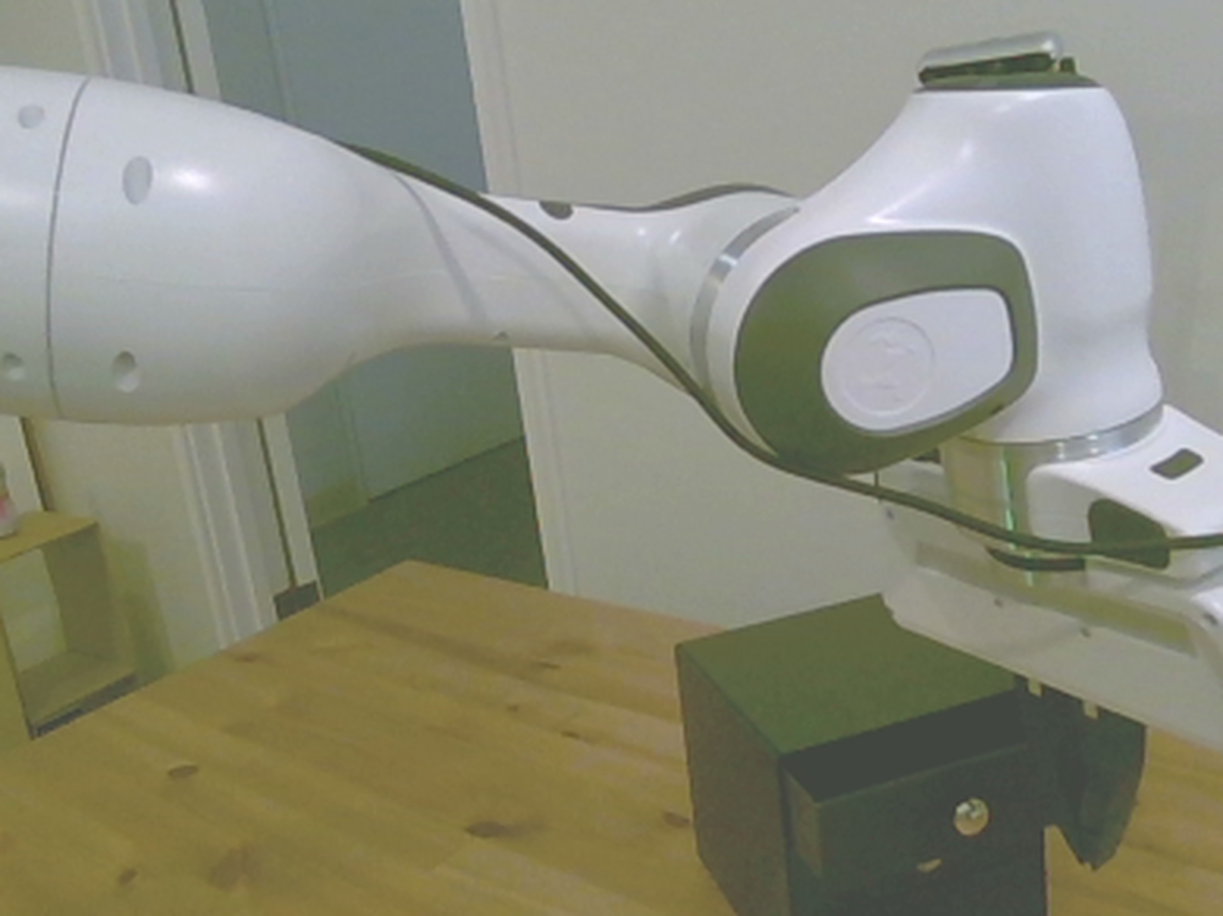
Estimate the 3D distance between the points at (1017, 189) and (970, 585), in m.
0.194
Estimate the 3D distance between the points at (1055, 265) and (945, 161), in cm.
5.4
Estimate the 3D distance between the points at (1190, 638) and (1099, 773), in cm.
10.1
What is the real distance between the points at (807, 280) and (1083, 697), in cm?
23.7
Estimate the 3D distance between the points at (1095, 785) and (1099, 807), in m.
0.011
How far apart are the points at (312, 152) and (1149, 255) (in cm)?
29.9
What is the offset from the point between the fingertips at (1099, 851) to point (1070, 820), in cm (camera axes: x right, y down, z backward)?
-1.6, -1.7, 0.8
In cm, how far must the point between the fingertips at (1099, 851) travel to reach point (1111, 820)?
3.2
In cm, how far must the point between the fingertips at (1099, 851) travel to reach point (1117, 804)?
3.8
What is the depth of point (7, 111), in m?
0.349
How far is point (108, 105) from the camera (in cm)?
36.0
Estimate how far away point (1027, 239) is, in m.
0.431
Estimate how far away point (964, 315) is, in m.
0.414
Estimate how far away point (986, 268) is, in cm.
41.5
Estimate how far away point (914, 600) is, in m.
0.583
